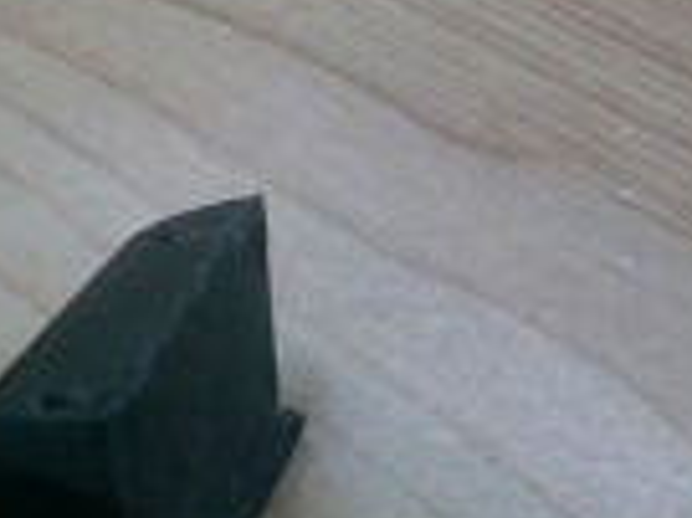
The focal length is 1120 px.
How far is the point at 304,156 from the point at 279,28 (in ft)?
0.060

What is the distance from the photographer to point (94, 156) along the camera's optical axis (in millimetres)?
126

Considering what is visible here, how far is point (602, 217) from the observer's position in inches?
4.45

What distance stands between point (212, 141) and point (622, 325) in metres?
0.049

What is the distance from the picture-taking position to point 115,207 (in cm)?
12.2

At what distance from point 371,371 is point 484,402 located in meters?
0.011

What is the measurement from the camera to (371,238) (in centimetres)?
11.6

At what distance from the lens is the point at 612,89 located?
0.120 metres

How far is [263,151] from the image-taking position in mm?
123

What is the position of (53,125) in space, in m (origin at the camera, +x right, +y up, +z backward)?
(-0.031, 0.015, -0.129)

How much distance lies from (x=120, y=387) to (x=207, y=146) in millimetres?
61

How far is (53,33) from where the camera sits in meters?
0.135

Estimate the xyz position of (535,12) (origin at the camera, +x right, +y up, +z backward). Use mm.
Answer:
(22, 29, -127)

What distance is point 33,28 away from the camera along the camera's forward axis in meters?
0.136

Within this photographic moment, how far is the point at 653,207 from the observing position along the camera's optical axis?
11.3 cm

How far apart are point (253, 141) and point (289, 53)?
0.040ft

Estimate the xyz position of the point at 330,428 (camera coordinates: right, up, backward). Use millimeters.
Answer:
(-1, -16, -107)
